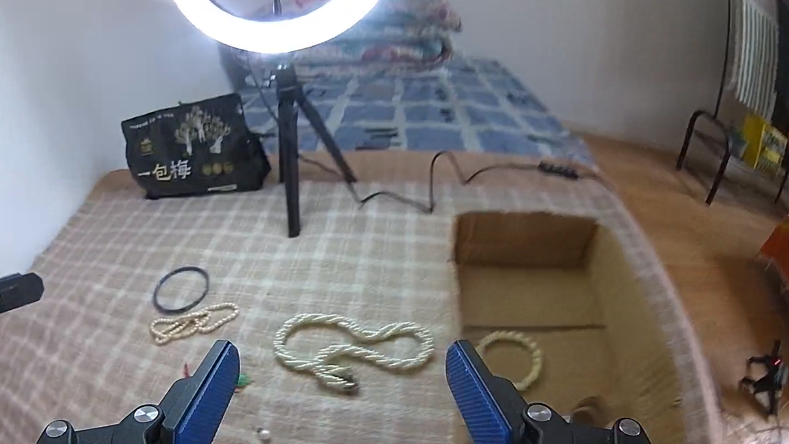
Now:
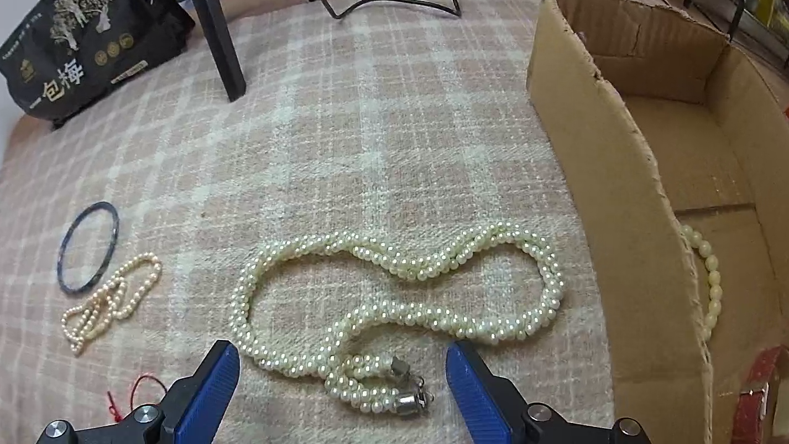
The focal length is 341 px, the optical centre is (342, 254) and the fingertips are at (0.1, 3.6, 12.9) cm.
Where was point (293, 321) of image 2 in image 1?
[305, 348]
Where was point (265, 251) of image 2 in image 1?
[298, 317]
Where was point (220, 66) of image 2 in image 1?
[289, 213]
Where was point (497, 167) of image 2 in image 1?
[416, 300]
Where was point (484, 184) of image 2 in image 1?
[407, 307]
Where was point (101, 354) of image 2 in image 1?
[181, 347]
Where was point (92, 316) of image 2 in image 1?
[180, 326]
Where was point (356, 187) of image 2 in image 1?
[347, 298]
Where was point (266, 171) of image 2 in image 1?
[305, 282]
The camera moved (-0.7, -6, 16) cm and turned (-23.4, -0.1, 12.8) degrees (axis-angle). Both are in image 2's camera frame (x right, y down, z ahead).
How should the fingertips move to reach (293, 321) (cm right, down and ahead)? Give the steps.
In image 1: (305, 348)
Lens distortion: small
Without the rotation = (305, 348) rotated by (23.4, 0.1, -12.8) degrees = (312, 213)
Disparity in y = 213 − 321 = -108 px
Pixels from centre = 213 − 254 = -41 px
Depth = (focal length × move down − pixels from centre × move ahead) ÷ disparity = (341 × (-6) − (-41) × 16) ÷ (-108) = (-2046 − (-656)) ÷ (-108) = -1390 ÷ (-108) = 12.9 cm
Right of the camera = (x − centre x) × depth ÷ focal length = (293 − 342) × 12.9 ÷ 341 = -1.9 cm
Down from the camera = (y − centre y) × depth ÷ focal length = (321 − 254) × 12.9 ÷ 341 = 2.5 cm
Offset = (right, down, depth) − fingertips = (-1.9, 2.5, 12.9) − (0.1, 3.6, 12.9) = (-2.0, -1.1, 0.0) cm
Between the fingers? maybe
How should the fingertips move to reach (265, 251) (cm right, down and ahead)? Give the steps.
In image 1: (298, 317)
Lens distortion: small
Without the rotation = (298, 317) rotated by (23.4, 0.1, -12.8) degrees = (298, 185)
Disparity in y = 185 − 251 = -66 px
Pixels from centre = 185 − 254 = -69 px
Depth = (focal length × move down − pixels from centre × move ahead) ÷ disparity = (341 × (-6) − (-69) × 16) ÷ (-66) = (-2046 − (-1104)) ÷ (-66) = -942 ÷ (-66) = 14.3 cm
Right of the camera = (x − centre x) × depth ÷ focal length = (265 − 342) × 14.3 ÷ 341 = -3.2 cm
Down from the camera = (y − centre y) × depth ÷ focal length = (251 − 254) × 14.3 ÷ 341 = -0.1 cm
Offset = (right, down, depth) − fingertips = (-3.2, -0.1, 14.3) − (0.1, 3.6, 12.9) = (-3.3, -3.7, 1.4) cm
Between the fingers? no
